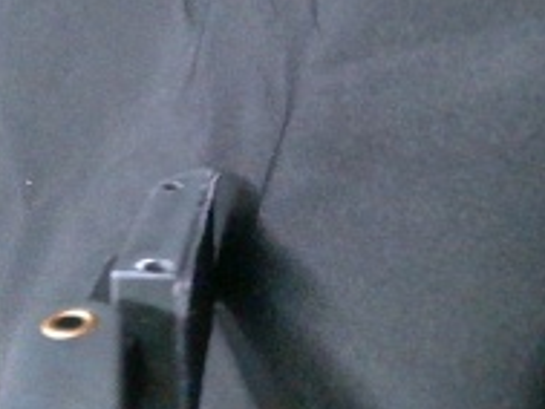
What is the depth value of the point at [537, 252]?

7.5 centimetres

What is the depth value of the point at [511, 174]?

7.7 centimetres

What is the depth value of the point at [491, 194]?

7.8 centimetres

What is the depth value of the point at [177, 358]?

7.4 centimetres

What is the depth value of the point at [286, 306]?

9.1 centimetres

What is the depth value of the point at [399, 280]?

8.2 centimetres

